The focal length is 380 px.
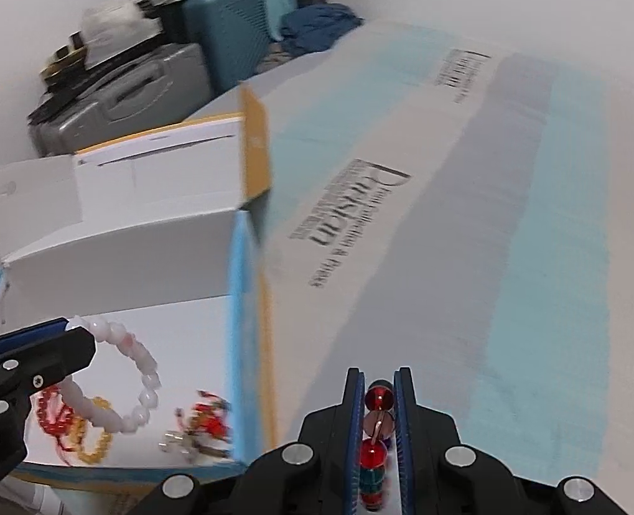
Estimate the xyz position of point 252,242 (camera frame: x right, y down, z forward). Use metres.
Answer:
(-0.063, -0.015, 0.370)

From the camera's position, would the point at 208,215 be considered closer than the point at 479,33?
Yes

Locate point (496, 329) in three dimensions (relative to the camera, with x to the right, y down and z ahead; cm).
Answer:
(18.9, 7.6, 37.1)

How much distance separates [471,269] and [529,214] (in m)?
0.16

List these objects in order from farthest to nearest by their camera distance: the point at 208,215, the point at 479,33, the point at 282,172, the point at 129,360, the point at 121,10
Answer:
the point at 479,33 → the point at 121,10 → the point at 282,172 → the point at 129,360 → the point at 208,215

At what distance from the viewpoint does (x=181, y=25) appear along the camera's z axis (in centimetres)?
85.9

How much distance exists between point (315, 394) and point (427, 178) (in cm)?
37.5

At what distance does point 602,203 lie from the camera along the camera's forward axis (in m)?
0.50

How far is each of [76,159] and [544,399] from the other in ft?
2.44

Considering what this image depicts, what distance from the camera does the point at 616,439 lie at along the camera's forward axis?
0.26 metres

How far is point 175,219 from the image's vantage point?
0.36 metres

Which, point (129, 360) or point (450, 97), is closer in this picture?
point (129, 360)

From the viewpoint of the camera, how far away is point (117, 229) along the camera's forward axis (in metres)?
0.36

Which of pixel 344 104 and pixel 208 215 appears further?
pixel 344 104

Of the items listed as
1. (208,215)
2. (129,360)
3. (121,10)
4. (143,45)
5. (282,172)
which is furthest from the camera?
(143,45)

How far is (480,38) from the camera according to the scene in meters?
0.93

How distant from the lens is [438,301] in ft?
1.33

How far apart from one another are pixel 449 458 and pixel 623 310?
1.498 feet

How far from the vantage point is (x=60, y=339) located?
0.14m

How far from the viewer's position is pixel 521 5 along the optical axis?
79.5 centimetres

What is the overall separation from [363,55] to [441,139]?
44.7 centimetres

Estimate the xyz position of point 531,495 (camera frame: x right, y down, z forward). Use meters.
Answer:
(0.041, 0.047, 0.056)

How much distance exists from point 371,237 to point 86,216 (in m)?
0.48
